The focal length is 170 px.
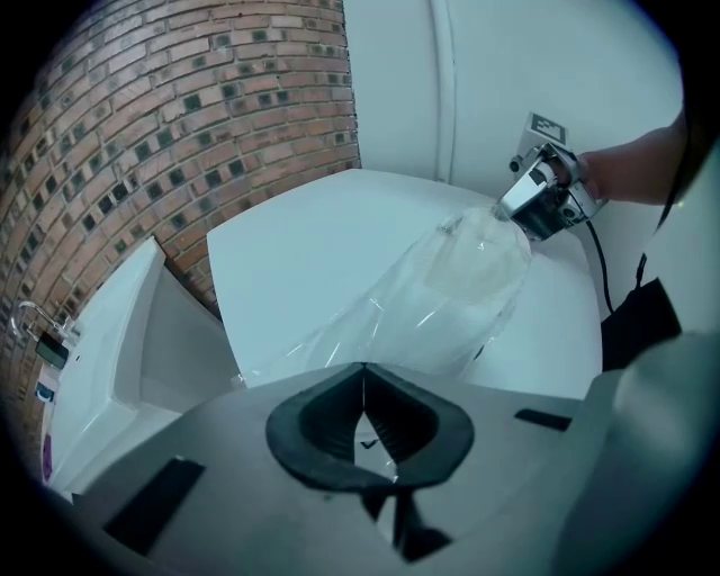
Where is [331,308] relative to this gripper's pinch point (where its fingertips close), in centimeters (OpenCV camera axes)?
(-3.9, -2.6, 6.4)

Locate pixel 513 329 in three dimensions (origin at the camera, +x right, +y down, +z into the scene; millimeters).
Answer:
(148, 45, 130)

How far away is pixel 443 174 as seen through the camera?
46.9 centimetres

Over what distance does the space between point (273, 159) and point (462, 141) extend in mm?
600

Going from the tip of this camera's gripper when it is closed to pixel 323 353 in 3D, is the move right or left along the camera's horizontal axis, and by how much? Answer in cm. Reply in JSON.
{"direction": "left", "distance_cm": 4.2}

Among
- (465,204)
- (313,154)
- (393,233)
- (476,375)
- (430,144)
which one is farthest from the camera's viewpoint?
(313,154)

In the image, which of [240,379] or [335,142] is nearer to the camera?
[240,379]

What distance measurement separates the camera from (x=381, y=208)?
13.04 inches

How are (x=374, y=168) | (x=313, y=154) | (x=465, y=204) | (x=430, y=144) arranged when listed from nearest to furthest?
(x=465, y=204) < (x=430, y=144) < (x=313, y=154) < (x=374, y=168)

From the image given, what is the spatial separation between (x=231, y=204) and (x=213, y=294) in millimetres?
356

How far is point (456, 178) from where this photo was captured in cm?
45.8

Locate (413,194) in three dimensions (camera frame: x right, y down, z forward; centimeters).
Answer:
(12.8, -21.9, 38.2)

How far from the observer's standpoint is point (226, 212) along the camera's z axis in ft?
1.467

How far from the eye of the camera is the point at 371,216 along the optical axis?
12.24 inches

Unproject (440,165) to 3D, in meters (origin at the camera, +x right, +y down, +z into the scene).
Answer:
(0.255, -0.377, 0.456)

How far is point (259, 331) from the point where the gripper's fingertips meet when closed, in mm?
127

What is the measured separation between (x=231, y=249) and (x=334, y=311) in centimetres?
28.3

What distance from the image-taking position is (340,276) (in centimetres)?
20.7

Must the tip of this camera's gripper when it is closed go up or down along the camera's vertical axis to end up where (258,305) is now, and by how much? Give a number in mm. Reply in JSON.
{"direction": "up", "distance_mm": 26}

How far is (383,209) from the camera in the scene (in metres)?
0.329

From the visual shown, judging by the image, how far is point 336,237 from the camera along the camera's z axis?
269mm

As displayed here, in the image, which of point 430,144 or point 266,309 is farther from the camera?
point 430,144

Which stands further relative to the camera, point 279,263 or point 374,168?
point 374,168

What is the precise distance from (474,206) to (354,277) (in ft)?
1.085

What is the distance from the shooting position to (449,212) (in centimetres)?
30.5

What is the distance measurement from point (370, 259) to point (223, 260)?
0.904 feet

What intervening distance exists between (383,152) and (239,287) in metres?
0.699
